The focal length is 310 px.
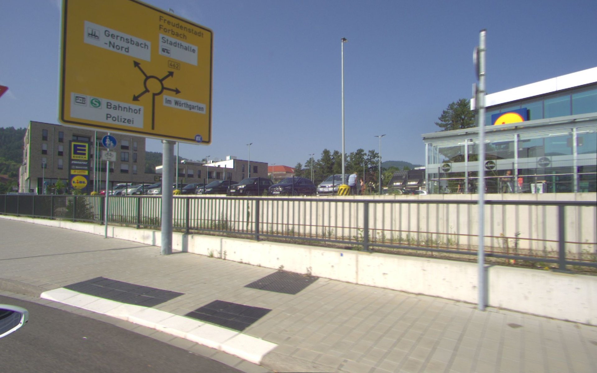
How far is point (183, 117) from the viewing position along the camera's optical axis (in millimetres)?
7328

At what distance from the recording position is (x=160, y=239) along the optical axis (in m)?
8.22

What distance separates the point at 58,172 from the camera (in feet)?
236

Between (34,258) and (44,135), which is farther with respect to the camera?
(44,135)

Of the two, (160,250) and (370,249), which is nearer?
(160,250)

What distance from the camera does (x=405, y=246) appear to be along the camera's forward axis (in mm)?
11388

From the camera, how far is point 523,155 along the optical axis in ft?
37.3

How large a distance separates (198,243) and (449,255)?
7.67 meters

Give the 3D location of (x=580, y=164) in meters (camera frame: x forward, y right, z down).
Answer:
(10.39, 9.59, -0.91)

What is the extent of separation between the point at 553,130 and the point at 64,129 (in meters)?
90.2

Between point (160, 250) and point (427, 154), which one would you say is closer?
point (160, 250)

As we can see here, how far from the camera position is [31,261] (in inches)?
241

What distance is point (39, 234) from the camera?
9908mm

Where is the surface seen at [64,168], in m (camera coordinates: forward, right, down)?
(72.60, -55.81, -5.51)

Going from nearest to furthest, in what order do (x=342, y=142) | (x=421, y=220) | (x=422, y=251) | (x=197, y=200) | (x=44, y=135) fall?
(x=422, y=251) → (x=421, y=220) → (x=342, y=142) → (x=197, y=200) → (x=44, y=135)

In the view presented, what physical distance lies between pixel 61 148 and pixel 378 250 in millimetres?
86318

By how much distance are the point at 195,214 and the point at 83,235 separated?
38.2 feet

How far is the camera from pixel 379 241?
12892 millimetres

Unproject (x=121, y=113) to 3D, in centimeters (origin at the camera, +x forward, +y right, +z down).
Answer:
(647, -377, -160)

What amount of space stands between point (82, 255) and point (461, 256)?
10343mm

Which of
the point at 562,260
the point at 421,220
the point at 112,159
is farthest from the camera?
the point at 421,220

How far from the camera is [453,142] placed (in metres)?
13.7

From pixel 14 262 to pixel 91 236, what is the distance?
3.81m
